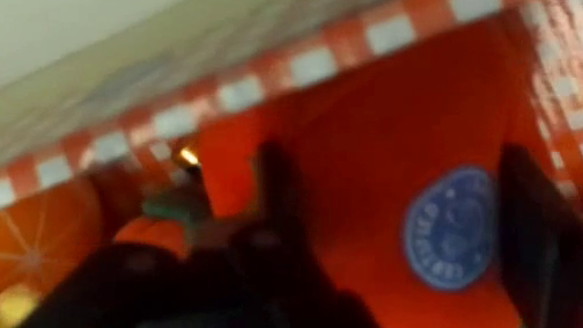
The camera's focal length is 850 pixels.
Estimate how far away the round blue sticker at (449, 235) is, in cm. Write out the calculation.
True size ~ 2.2 cm
Edge pixels: (449, 172), (449, 292)
Size in pixels = 292 - 172 = 120 px
Depth = focal length * true size / size in pixels = 850 * 2.2 / 120 = 15.6 cm
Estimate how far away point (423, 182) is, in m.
0.151
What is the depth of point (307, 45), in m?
0.108
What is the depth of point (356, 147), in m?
0.152
